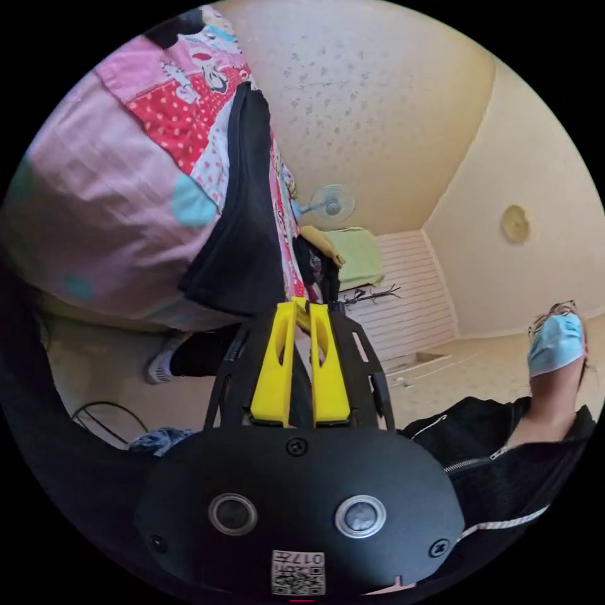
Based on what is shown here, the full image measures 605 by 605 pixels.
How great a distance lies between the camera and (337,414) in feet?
0.203

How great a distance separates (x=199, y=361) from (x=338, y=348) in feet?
2.235

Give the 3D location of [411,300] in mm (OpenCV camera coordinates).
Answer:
(1388, -108, 2075)

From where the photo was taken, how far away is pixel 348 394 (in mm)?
69

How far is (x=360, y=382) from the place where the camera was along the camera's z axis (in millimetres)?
73

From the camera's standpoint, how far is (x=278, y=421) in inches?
2.40

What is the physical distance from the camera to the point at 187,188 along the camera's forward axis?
13.2 cm

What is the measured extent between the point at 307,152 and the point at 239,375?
1.644 meters

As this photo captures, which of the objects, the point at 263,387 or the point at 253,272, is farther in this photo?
the point at 253,272

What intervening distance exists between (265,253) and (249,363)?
27.1 cm

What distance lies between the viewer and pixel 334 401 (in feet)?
0.219

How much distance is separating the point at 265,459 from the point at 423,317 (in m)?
2.511

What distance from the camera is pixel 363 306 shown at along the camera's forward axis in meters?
2.171

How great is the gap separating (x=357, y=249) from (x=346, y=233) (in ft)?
0.843

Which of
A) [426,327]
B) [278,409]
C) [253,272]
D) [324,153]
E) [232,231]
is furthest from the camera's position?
[426,327]

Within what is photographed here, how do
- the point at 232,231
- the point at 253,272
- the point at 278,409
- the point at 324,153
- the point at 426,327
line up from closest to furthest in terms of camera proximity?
the point at 278,409 < the point at 232,231 < the point at 253,272 < the point at 324,153 < the point at 426,327

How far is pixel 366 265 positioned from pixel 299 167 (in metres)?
1.294

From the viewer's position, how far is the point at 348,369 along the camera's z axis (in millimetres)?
78

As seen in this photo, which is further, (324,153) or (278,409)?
(324,153)

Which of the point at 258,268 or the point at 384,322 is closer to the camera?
the point at 258,268

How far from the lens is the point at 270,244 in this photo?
333 millimetres

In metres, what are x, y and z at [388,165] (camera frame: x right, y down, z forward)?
(0.779, -1.332, 1.226)

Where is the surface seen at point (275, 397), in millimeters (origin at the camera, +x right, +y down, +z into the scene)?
(-12, 36, 68)
